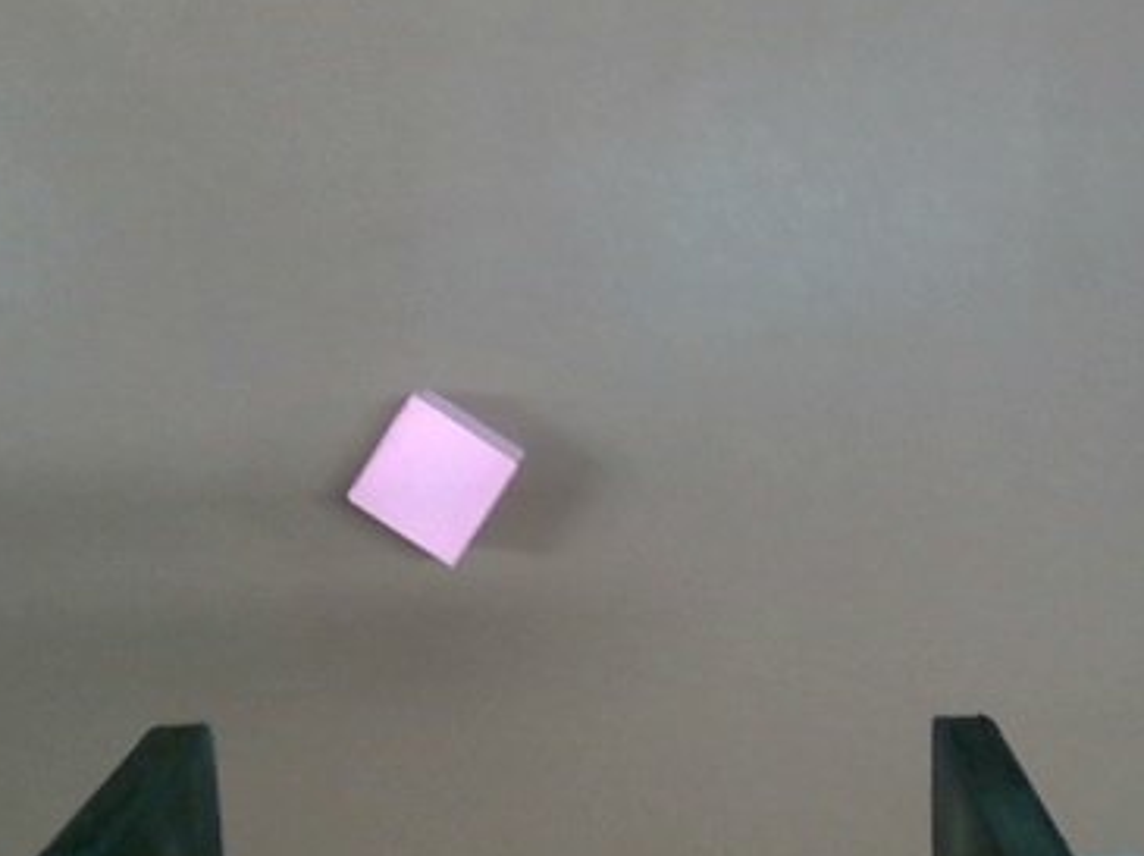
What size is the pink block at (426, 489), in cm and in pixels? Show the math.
Real span: about 6.6 cm
Edges: (400, 531), (473, 418)
Apparent span = sqrt((473 - 400)^2 + (531 - 418)^2) = 135 px
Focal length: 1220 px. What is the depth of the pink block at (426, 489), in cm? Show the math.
Depth = focal length * real span / apparent span = 1220 * 6.6 / 135 = 59.6 cm
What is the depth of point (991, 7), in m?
0.67
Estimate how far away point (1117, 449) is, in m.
0.67
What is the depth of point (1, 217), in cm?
64.6
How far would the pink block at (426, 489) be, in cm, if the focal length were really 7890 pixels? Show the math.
Depth = focal length * real span / apparent span = 7890 * 6.6 / 135 = 385.7 cm
